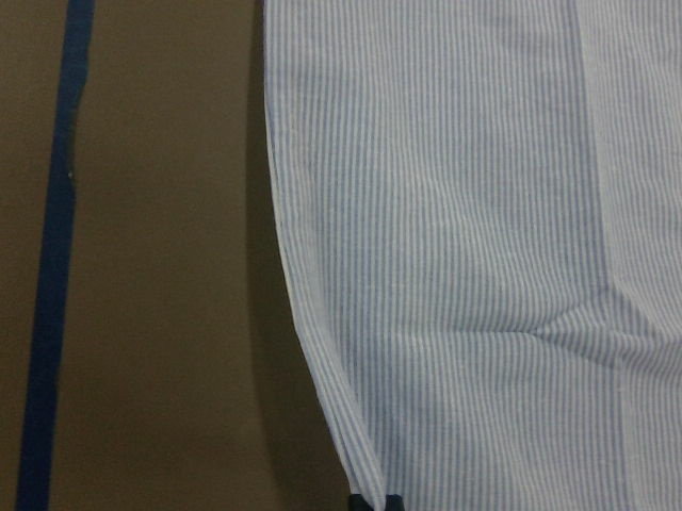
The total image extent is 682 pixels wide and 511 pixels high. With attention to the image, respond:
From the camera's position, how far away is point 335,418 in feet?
0.538

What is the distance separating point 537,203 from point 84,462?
192mm

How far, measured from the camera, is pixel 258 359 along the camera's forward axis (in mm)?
176

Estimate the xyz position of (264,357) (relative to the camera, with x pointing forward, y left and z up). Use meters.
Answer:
(0.177, 0.027, -0.035)

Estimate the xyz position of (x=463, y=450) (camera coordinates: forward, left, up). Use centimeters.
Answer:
(17.5, -4.3, -6.8)

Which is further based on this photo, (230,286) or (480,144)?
(480,144)

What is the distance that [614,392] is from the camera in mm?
186

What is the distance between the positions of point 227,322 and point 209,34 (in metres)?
0.114

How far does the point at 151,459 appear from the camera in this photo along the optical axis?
0.546ft

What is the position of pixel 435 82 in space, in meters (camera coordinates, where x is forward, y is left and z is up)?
(0.207, -0.039, 0.074)

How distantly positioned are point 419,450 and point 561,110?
0.151 meters

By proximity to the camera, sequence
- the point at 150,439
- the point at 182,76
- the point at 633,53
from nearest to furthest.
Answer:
the point at 150,439
the point at 182,76
the point at 633,53

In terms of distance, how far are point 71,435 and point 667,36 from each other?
293mm

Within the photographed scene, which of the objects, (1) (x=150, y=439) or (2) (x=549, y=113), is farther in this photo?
(2) (x=549, y=113)

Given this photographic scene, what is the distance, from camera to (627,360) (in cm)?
18.9

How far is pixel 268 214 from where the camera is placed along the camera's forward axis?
0.186 meters

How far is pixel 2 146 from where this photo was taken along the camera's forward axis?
0.591 ft

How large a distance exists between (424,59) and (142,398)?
0.172 metres

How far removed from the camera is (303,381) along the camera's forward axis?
6.94 inches

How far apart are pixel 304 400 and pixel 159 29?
15.4 centimetres

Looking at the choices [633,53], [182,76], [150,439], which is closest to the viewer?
[150,439]

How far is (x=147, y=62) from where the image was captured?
0.631ft

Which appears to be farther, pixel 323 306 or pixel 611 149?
pixel 611 149
